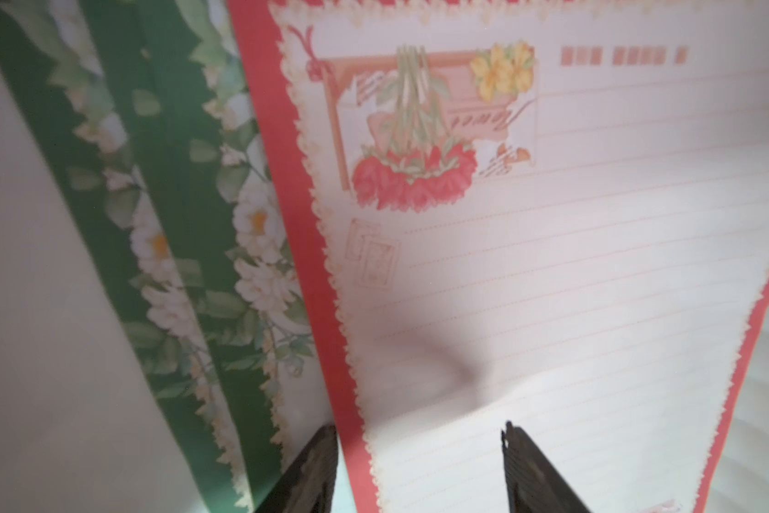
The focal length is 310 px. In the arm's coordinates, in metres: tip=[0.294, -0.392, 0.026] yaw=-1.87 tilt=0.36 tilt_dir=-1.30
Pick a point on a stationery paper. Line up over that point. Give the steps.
Stationery paper: pixel (550, 173)
Spot straight below the gripper: (410, 424)
Offset right in the image: about 0.039 m
Offset up in the image: about 0.076 m
Image right, in the arm's axes = (cos(yaw), sin(yaw)) = (cos(-1.87), sin(-1.87)) = (-0.295, -0.956)
Image up, in the arm's axes = (-sin(yaw), cos(yaw)) = (0.956, -0.295)
Move = offset right * image right + offset up * image up = 0.039 * (-0.295, -0.956) + 0.076 * (0.956, -0.295) = (0.061, -0.060) m
New position = tip + move = (0.294, -0.392) + (0.061, -0.060) = (0.355, -0.452) m
Distance to move = sqrt(0.061^2 + (-0.060)^2) = 0.086 m
Lined up before the move (within 0.02 m)? 0.086 >= 0.02, so no
